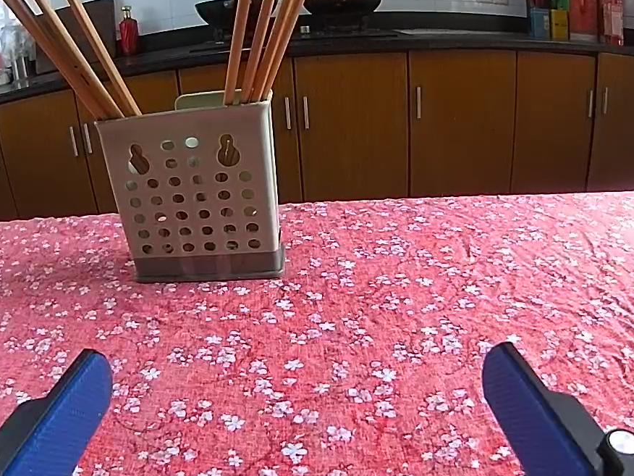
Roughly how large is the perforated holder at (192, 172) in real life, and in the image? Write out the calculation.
Actual span ≈ 15.4 cm
Opposite edges: (181, 96), (197, 280)
Span in the image = √((197 - 181)² + (280 - 96)²) = 185 px
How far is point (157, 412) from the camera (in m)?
0.23
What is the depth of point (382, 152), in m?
1.50
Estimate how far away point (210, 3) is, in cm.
144.4
